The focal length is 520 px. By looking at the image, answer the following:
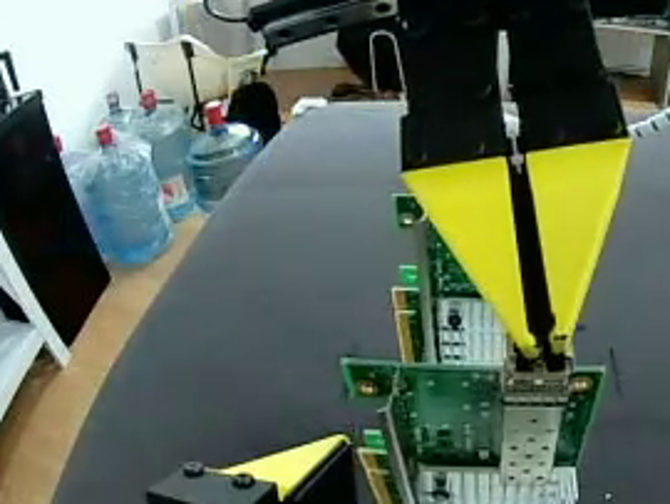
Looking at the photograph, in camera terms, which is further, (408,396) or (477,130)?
(408,396)

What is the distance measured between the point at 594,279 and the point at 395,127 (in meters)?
0.318

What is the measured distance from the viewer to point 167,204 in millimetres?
1949

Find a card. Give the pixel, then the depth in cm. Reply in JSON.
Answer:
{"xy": [480, 443], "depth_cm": 13.9}

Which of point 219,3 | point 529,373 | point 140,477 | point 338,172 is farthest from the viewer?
point 219,3

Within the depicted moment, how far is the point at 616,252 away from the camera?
35.6cm

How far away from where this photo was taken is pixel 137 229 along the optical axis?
1782 millimetres

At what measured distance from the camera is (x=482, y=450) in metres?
0.141

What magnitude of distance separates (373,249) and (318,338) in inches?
3.85

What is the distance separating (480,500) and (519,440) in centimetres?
5.0

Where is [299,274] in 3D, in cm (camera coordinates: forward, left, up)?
(40.8, 2.9, -1.7)

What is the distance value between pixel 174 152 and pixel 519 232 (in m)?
1.941

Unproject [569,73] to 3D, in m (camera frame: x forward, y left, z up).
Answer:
(0.104, -0.050, 0.041)

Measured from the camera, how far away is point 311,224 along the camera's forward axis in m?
0.459

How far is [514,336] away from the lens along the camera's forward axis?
0.101m

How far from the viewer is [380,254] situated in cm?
40.9

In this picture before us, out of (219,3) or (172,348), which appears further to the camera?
(219,3)

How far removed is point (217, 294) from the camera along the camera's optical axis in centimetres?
40.9
